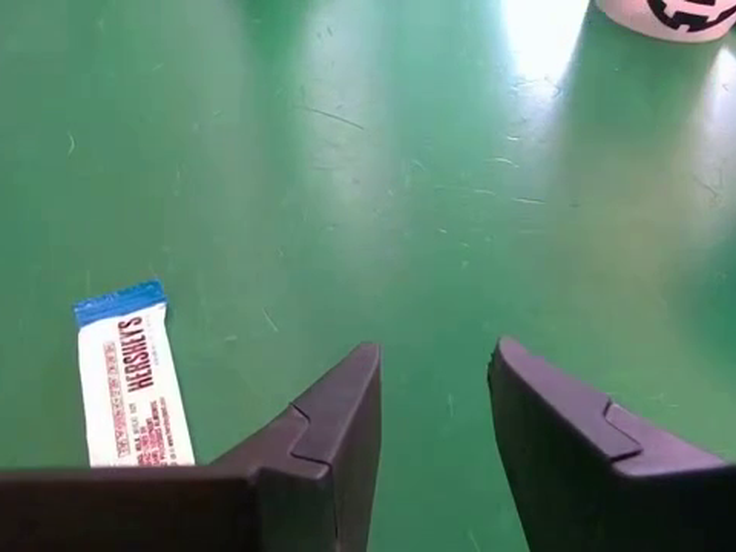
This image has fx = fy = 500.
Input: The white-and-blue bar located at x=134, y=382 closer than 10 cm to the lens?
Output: No.
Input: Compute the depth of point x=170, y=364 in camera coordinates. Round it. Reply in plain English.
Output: The estimated depth of point x=170, y=364 from the camera is 19 cm.
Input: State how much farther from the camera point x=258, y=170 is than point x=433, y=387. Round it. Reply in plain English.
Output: The distance from the camera to point x=258, y=170 exceeds that to point x=433, y=387 by 7 cm.
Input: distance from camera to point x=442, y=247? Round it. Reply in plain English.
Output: Point x=442, y=247 lies at roughly 23 cm from the camera.
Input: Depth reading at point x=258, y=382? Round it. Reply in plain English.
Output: The scene depth at point x=258, y=382 is 19 cm.
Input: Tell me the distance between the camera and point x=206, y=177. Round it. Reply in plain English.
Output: In this image, the depth of point x=206, y=177 is roughly 25 cm.
